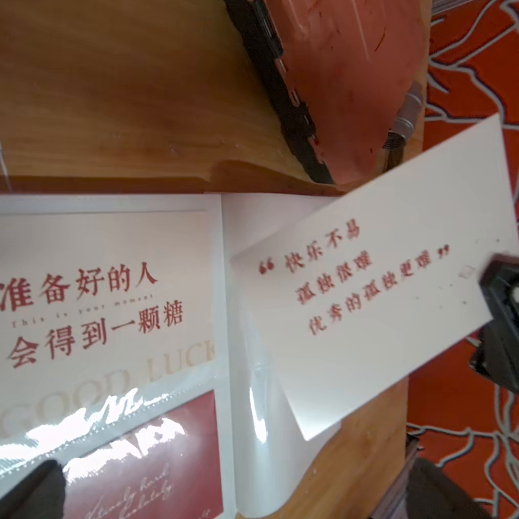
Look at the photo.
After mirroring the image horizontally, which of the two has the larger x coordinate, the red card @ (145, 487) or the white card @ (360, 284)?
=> The red card.
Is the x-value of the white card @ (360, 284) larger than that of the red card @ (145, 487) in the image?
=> Yes.
